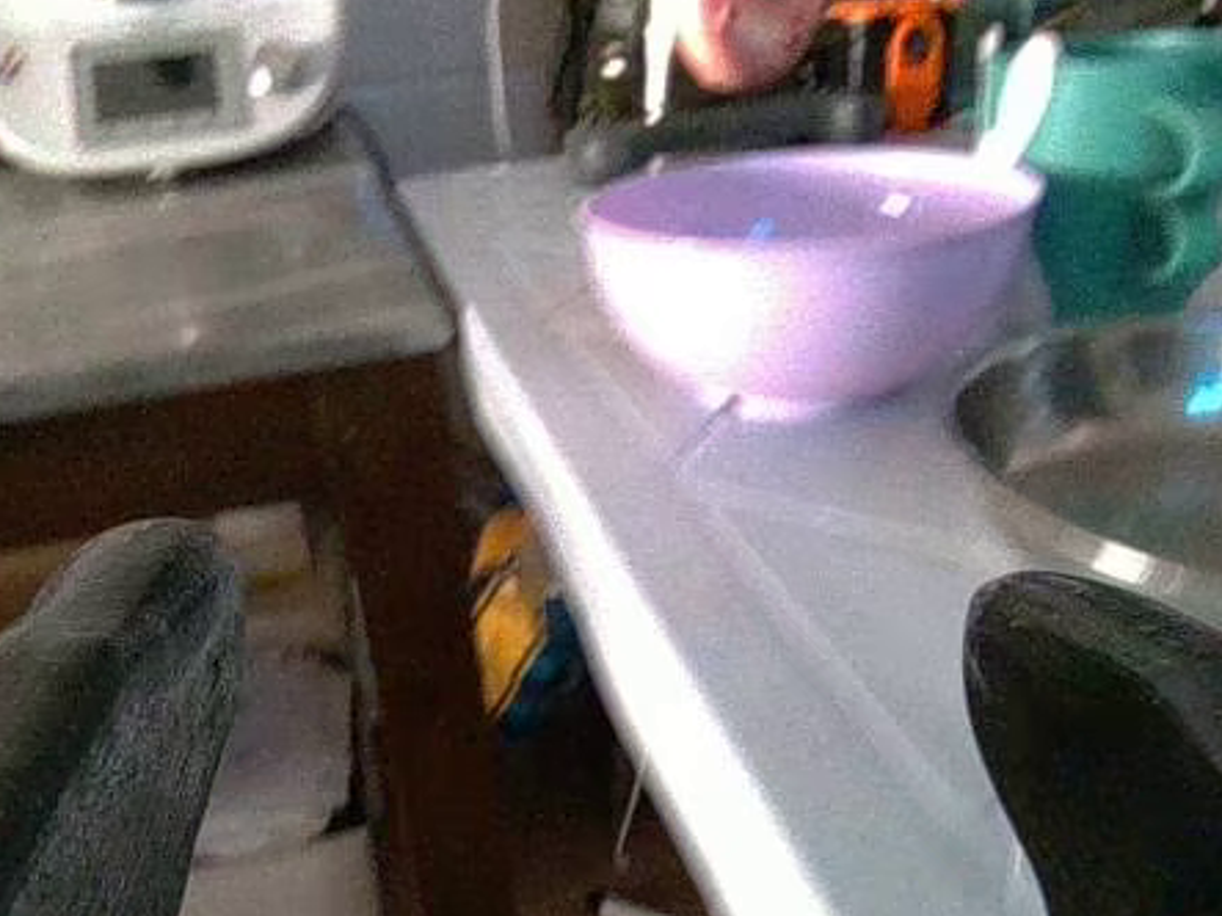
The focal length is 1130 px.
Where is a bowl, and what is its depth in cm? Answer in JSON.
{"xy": [815, 269], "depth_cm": 30.5}
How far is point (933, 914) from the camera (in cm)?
17.9
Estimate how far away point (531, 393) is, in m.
0.410
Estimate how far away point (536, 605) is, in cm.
90.9
